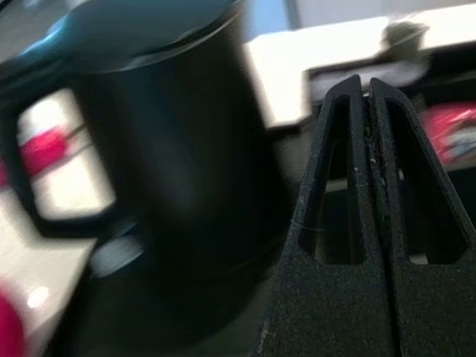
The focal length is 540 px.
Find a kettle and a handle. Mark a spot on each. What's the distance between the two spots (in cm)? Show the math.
Kettle: at (140, 50), depth: about 30.2 cm
Handle: at (26, 78), depth: about 30.6 cm
Gap in the image plane: about 6.9 cm
Depth gap = 30.6 - 30.2 = 0.4 cm
Total distance = sqrt(gap in the image plane^2 + depth gap^2) = sqrt(6.9^2 + 0.4^2) = 6.9 cm
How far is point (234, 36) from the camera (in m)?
0.338
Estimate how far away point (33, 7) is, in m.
3.375
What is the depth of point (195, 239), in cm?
37.7
